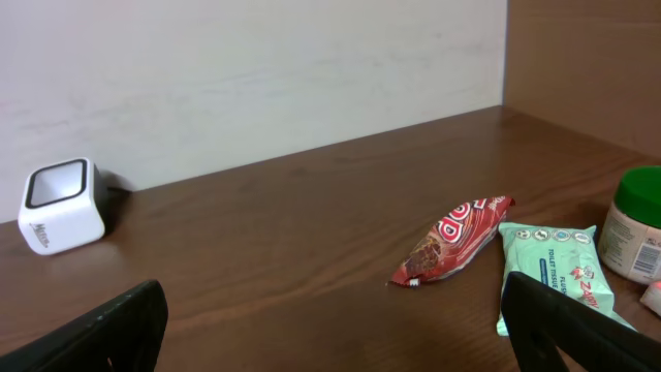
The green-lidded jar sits 304 mm from the gripper's fingertips.
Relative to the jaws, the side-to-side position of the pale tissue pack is 191 mm to the right.
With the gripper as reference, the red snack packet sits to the right.
